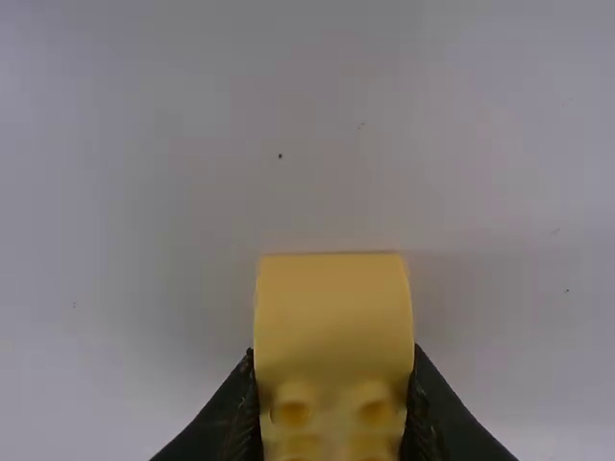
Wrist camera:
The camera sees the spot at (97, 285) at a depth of 9.0 cm.
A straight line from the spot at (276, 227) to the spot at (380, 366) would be 3.7 cm long.
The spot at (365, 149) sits 7.6 cm from the camera.
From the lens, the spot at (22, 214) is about 8.0 cm away.
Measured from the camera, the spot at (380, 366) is 7.8 cm away.
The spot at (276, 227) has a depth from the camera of 8.4 cm.
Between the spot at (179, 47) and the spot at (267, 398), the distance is 7.0 cm.
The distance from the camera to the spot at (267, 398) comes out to 7.9 cm.
